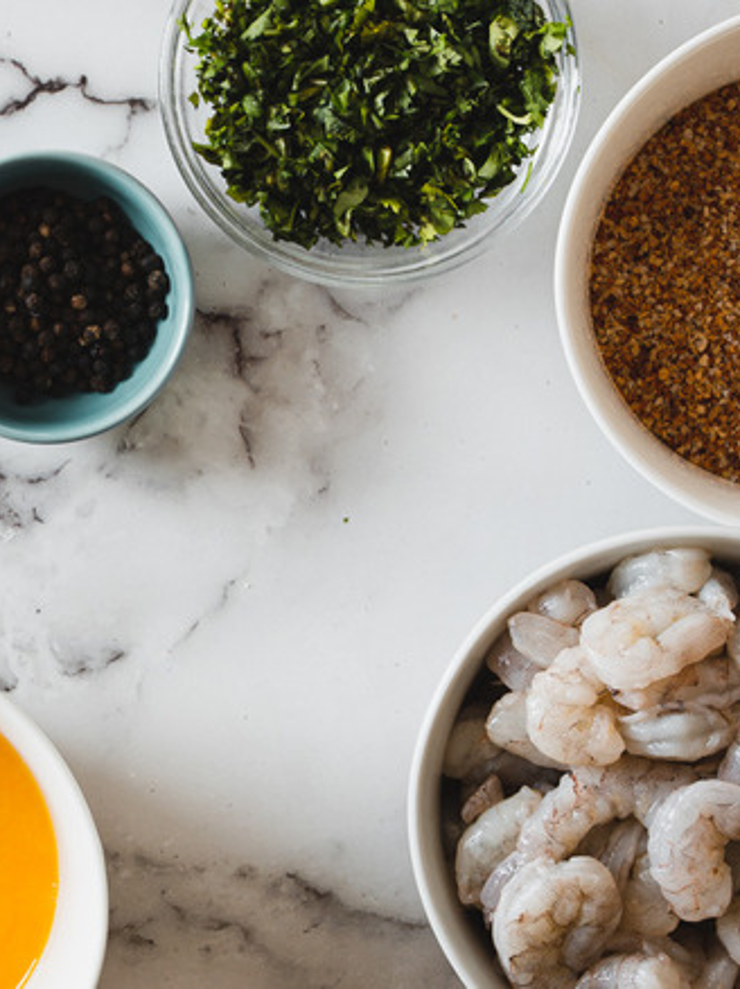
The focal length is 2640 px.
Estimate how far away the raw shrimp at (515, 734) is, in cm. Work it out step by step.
Opposite edges: (514, 691), (559, 770)
Actual size ≈ 2.3 cm
Size in pixels = √((559 − 514)² + (770 − 691)²) = 91 px
Depth = focal length × actual size / size in pixels = 2640 × 2.3 / 91 = 66.7 cm
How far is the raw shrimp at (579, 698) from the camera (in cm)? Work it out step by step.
Opposite edges: (575, 647), (575, 767)
Actual size ≈ 3.0 cm
Size in pixels = 767 − 647 = 120 px
Depth = focal length × actual size / size in pixels = 2640 × 3.0 / 120 = 66.0 cm
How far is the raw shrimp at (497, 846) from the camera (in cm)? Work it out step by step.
Opposite edges: (533, 789), (460, 902)
Actual size ≈ 3.5 cm
Size in pixels = √((533 − 460)² + (902 − 789)²) = 135 px
Depth = focal length × actual size / size in pixels = 2640 × 3.5 / 135 = 68.4 cm
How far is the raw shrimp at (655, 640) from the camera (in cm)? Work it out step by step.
Opposite edges: (604, 684), (731, 615)
Actual size ≈ 3.6 cm
Size in pixels = √((731 − 604)² + (684 − 615)²) = 145 px
Depth = focal length × actual size / size in pixels = 2640 × 3.6 / 145 = 65.5 cm
